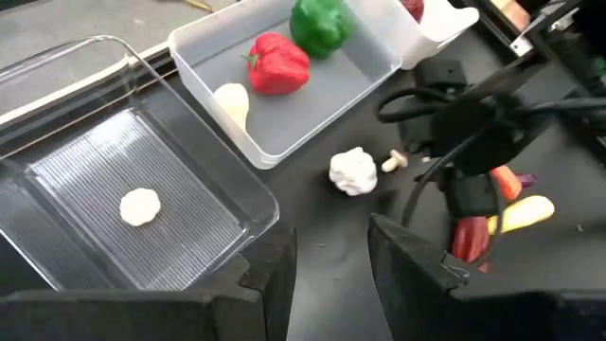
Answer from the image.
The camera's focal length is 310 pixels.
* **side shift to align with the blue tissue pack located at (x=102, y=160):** not in the image
